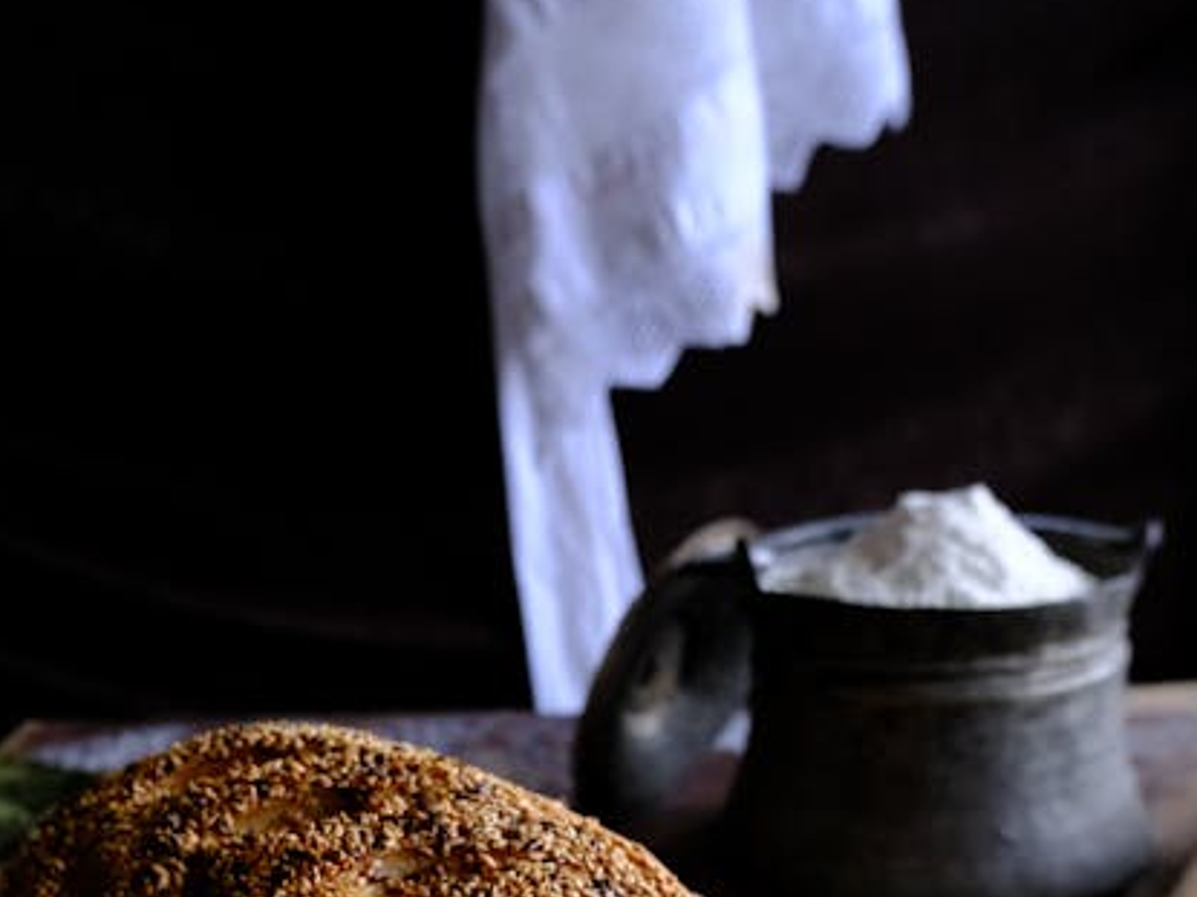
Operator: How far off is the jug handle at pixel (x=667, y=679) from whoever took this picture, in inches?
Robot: 37.6 in.
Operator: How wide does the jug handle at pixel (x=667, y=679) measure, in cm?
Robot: 4.9 cm.
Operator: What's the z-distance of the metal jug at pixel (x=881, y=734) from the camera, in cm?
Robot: 87.7 cm.
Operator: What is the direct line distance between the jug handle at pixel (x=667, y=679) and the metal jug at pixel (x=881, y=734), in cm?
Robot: 10.2 cm.
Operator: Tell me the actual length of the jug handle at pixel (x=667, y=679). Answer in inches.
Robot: 4.4 in.
